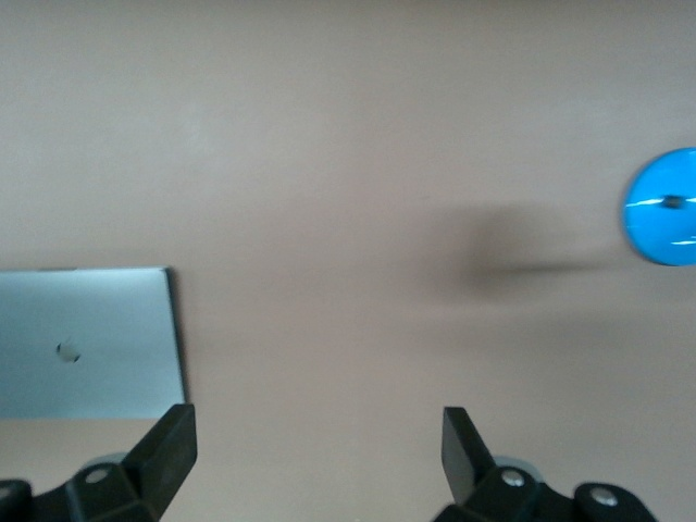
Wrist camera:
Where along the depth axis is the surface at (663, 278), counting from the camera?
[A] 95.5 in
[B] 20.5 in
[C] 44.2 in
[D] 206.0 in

[B]

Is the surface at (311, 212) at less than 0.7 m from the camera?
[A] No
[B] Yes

[B]

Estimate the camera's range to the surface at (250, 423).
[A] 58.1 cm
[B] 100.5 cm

[A]

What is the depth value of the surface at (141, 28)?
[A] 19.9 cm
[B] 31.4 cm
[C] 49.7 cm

[C]

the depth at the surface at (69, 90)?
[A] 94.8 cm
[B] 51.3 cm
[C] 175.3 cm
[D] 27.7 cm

[B]

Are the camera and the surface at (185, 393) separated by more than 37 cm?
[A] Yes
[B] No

[A]

